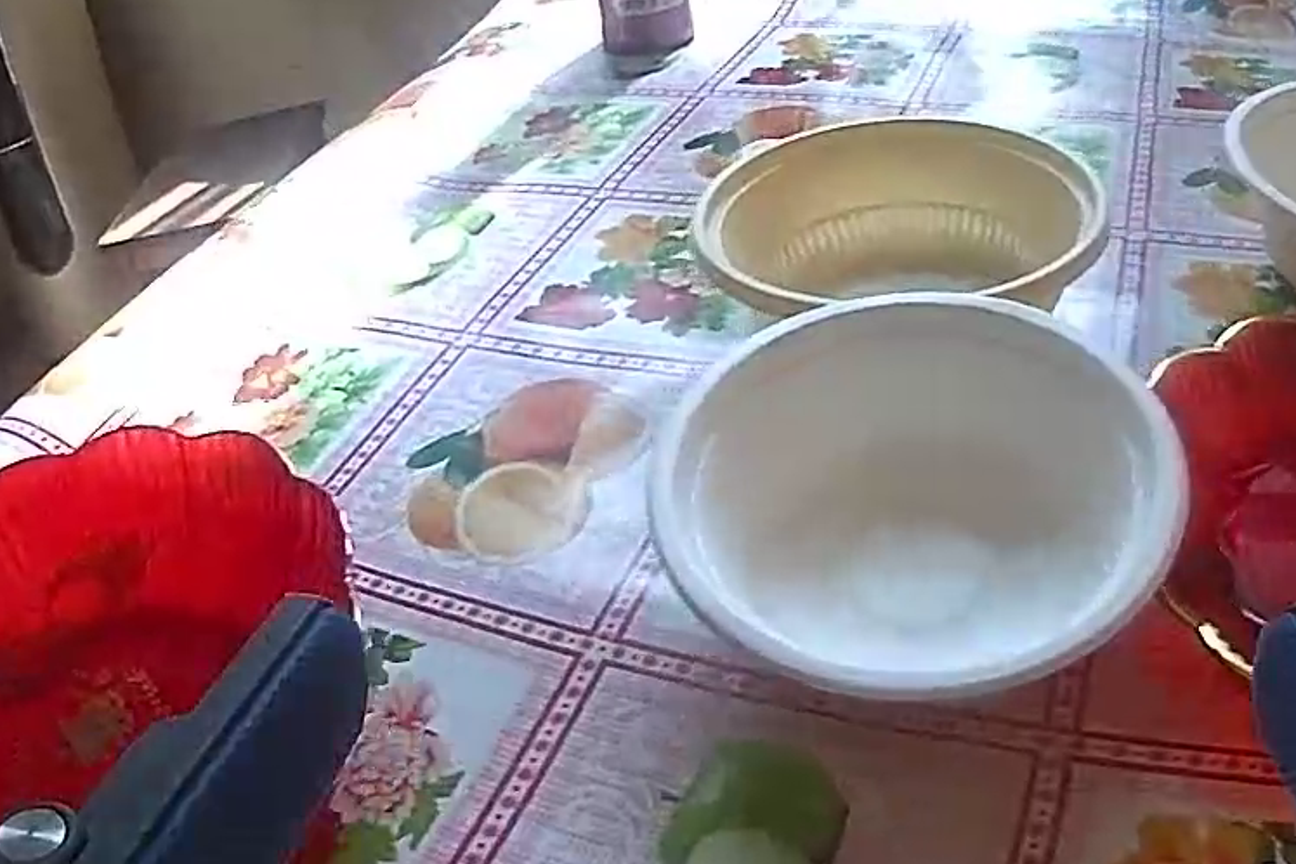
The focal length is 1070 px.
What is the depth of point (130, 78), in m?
1.830
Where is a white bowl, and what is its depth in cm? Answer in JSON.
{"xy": [918, 491], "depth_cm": 31.3}
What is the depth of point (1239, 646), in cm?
25.1
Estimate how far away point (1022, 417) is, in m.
0.297
